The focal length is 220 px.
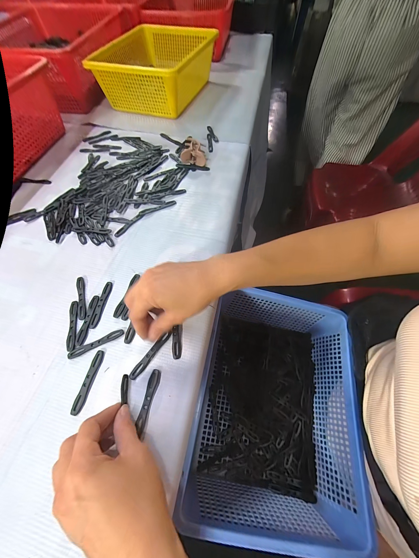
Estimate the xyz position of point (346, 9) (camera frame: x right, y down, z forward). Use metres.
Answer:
(0.463, -0.909, 0.739)

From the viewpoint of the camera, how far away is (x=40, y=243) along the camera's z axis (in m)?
0.36

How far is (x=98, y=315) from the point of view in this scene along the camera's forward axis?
0.968 ft

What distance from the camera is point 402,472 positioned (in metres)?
0.16

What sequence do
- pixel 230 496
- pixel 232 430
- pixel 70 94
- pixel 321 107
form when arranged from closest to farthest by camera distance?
pixel 230 496 < pixel 232 430 < pixel 70 94 < pixel 321 107

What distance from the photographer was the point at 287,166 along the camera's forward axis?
4.713ft

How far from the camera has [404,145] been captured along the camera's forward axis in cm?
73.3

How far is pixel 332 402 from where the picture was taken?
1.138 feet

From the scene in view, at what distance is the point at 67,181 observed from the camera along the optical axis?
440mm

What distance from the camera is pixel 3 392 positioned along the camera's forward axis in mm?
254

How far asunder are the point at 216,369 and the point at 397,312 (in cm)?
30.3

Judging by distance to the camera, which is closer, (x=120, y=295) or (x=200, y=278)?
(x=200, y=278)

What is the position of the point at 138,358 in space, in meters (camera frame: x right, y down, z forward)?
(-0.087, 0.097, 0.268)

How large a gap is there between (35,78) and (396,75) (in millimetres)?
1112

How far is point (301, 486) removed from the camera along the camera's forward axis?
0.33m

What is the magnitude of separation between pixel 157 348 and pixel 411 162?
3.336 feet

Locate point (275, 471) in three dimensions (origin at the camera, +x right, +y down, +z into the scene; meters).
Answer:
(0.102, 0.297, 0.338)

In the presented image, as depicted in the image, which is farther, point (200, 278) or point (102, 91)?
point (102, 91)

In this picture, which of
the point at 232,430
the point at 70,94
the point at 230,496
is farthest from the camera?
the point at 70,94

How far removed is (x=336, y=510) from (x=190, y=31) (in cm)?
104.2

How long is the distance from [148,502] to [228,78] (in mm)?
943

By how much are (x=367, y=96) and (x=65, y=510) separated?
51.76 inches

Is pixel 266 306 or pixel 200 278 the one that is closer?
pixel 200 278
